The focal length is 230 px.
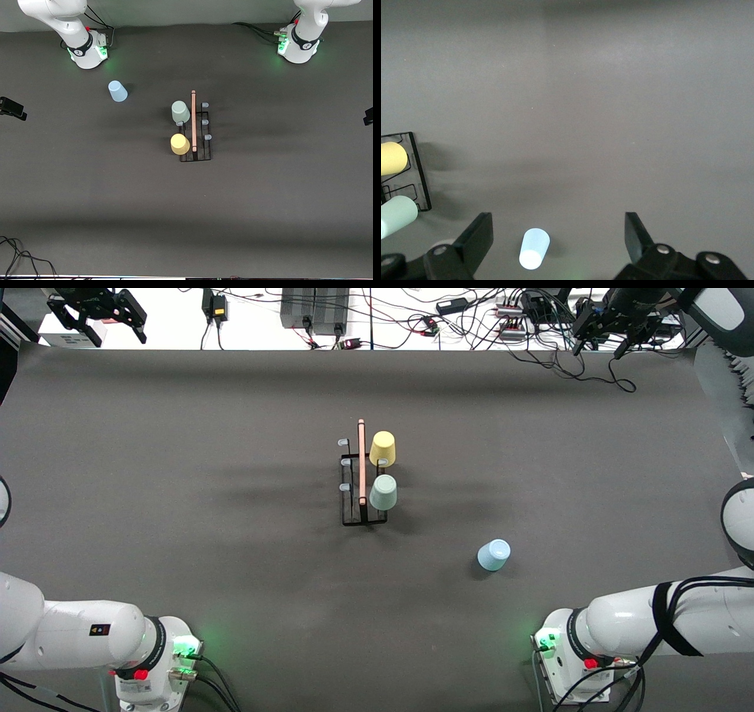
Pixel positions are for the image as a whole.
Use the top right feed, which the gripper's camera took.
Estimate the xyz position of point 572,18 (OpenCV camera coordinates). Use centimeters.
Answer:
(0.8, -27.9, 51.2)

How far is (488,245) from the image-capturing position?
0.147 m

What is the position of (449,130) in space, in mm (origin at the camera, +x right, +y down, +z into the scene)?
(-313, -28, 587)

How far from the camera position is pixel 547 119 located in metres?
0.567

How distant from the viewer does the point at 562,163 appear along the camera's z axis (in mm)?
590

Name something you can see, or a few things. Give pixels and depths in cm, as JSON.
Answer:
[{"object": "yellow cup", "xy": [393, 157], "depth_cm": 50.6}, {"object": "blue cup", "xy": [534, 249], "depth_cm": 55.6}]

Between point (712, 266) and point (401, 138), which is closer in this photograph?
point (712, 266)

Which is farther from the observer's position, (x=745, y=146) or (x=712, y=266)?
(x=745, y=146)

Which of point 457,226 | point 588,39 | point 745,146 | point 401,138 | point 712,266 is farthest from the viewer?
point 457,226

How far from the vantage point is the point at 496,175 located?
0.608m

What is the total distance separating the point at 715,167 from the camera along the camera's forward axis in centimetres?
57.1

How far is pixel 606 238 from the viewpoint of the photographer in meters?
0.631

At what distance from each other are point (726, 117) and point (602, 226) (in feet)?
1.381

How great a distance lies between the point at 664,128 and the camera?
1.823 feet

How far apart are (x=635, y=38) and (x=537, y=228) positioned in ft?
1.821

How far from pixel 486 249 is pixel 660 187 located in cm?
53.7

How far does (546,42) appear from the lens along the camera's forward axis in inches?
20.73

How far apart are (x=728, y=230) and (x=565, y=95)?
568mm
